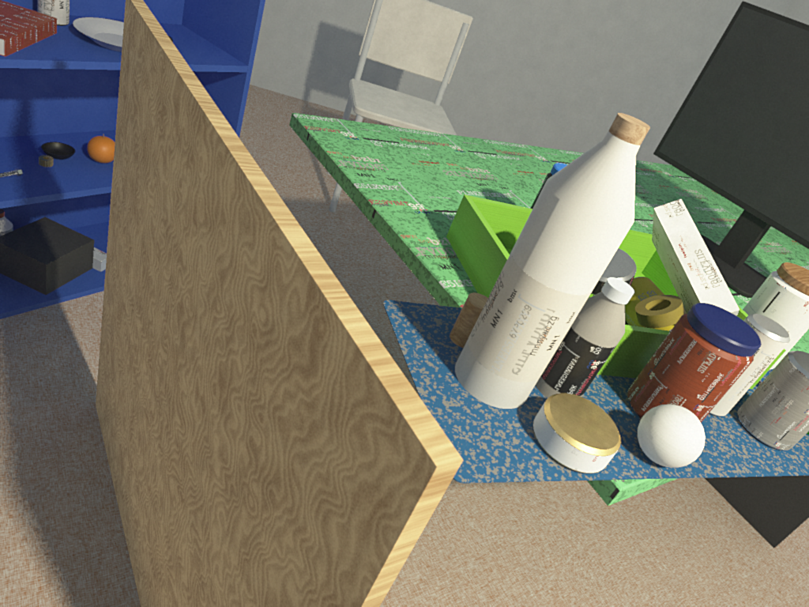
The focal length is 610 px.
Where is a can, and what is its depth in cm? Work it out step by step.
Position in the image: (576, 433)
Endpoints: (541, 407), (610, 458)
Size in the image = sqrt((610 - 541)**2 + (458 - 407)**2) = 86 px
Physical size ~ 8.1 cm
Depth = focal length * physical size / size in the image = 610 * 8.1 / 86 = 57.5 cm
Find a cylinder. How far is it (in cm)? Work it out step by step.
Position in the image: (468, 318)
Endpoints: (455, 343), (479, 294)
Size in the image = sqrt((479 - 455)**2 + (343 - 294)**2) = 55 px
Physical size ~ 6.5 cm
Depth = focal length * physical size / size in the image = 610 * 6.5 / 55 = 72.1 cm
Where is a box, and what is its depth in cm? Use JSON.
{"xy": [688, 259], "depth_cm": 80.5}
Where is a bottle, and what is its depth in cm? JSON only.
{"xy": [588, 341], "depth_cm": 64.7}
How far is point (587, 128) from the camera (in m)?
3.985
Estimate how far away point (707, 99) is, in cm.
127.6
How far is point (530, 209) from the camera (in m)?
0.956
